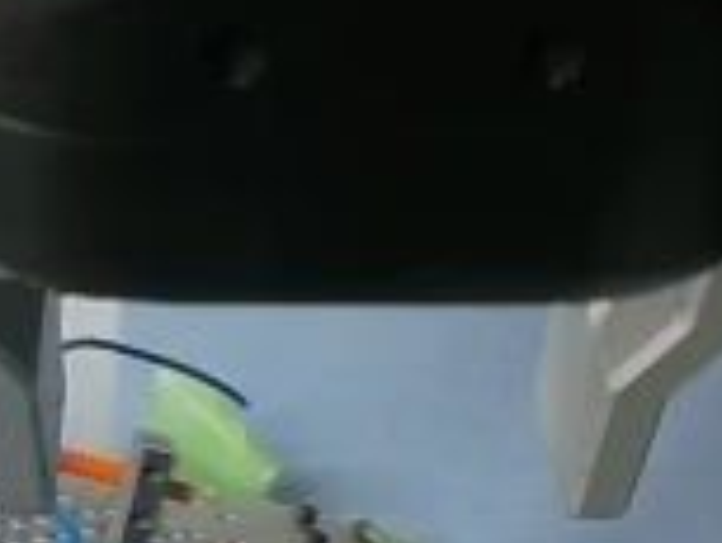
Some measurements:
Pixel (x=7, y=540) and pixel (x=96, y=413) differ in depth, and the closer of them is pixel (x=7, y=540).
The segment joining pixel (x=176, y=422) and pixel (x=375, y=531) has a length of 11.6 cm.
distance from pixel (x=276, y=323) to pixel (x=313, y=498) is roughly 17.7 cm
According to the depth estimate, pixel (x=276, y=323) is 90.3 cm from the camera.
